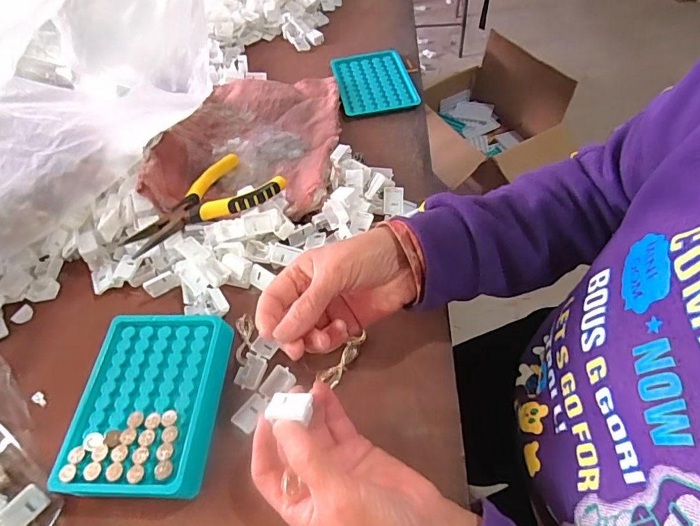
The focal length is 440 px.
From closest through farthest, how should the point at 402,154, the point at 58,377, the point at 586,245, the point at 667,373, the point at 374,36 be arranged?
the point at 667,373, the point at 586,245, the point at 58,377, the point at 402,154, the point at 374,36

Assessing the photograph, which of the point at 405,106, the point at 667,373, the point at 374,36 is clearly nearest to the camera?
the point at 667,373

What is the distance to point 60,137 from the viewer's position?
35.2 centimetres

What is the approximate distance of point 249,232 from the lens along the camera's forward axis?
40.9 centimetres

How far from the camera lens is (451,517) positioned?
0.263 metres

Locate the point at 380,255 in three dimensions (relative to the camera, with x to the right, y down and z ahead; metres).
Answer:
(0.021, -0.005, 0.299)

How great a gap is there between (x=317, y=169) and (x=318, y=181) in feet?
0.077

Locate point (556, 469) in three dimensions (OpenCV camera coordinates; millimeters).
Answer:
(144, 144, 303)

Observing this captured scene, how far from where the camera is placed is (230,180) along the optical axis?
488 mm

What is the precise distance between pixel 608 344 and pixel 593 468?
7.9 centimetres

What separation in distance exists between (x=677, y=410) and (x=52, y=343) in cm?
47.3

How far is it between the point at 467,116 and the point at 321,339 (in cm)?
143.5

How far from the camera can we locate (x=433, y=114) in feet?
4.796

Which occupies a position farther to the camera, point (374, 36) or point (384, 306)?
point (374, 36)

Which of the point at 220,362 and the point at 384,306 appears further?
the point at 220,362

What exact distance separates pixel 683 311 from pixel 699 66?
14.6cm

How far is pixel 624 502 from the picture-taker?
241 millimetres

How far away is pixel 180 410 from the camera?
32.6 cm

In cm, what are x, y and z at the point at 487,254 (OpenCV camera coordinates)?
(10.2, -0.7, 32.1)

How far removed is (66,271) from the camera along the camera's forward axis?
44.6 cm

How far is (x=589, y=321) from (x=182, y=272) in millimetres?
333

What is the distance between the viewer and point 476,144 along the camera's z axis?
1431mm
